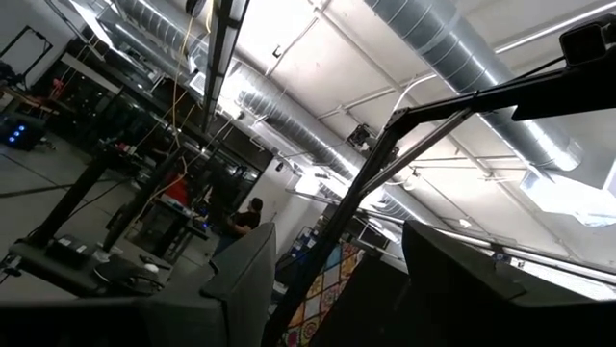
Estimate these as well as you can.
What's the range from the camera to point (277, 171)? Round it.
=> The picture puts point (277, 171) at a depth of 5.9 m.
For point (286, 193) and point (530, 122), how much farther from the camera is the first? Round it.
=> Relative to point (530, 122), point (286, 193) is further back by 4.0 m.
Could you figure out which of point (103, 281) and point (365, 227) is farther away?
=> As for point (103, 281) and point (365, 227), the farther away is point (365, 227).
Depth reading at point (323, 168)? Round it.
=> In camera coordinates, point (323, 168) has a depth of 5.4 m.
Between point (286, 193) and point (365, 227), how far is it? Round it.
=> The direct distance between point (365, 227) and point (286, 193) works out to 1.6 m.
What is the Euclidean distance between point (277, 171) and point (103, 281)? Round it.
=> The straight-line distance between point (277, 171) and point (103, 281) is 4.9 m.
